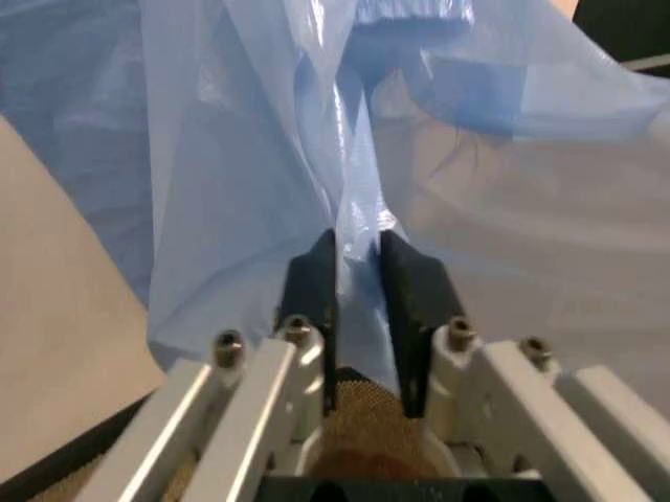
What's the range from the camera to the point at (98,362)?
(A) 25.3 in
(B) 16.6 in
B
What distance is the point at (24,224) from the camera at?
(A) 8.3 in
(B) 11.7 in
B
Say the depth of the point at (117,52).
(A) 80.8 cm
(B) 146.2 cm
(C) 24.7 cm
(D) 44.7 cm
C
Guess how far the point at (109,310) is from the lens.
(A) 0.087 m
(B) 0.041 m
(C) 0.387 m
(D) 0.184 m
C
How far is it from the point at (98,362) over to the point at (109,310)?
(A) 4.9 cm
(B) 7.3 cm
B
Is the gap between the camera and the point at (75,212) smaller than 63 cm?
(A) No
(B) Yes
B
